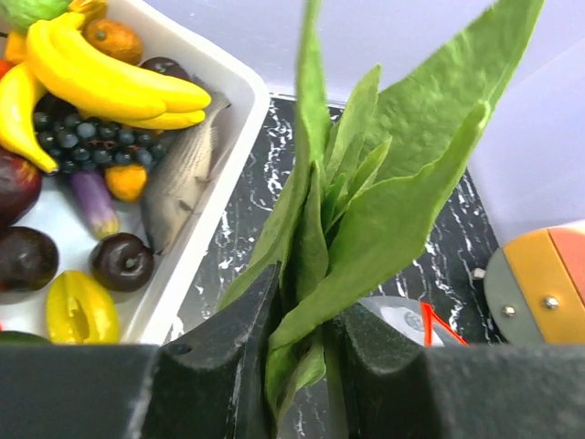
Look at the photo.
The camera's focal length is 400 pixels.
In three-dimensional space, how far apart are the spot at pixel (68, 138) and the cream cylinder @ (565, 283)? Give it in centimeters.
70.4 centimeters.
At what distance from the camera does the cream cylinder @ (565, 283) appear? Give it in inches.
23.6 inches.
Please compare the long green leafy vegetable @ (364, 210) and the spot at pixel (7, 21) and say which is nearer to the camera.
The long green leafy vegetable @ (364, 210).
